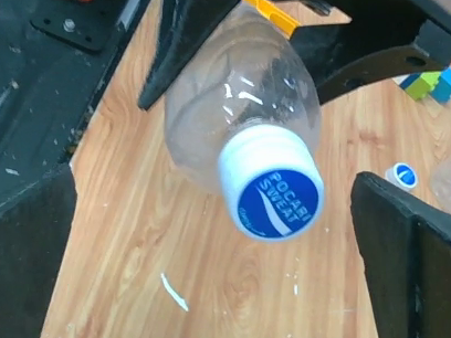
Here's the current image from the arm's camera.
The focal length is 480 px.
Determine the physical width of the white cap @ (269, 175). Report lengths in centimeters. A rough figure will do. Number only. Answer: 3
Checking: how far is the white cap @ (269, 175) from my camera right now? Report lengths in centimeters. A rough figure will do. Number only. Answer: 13
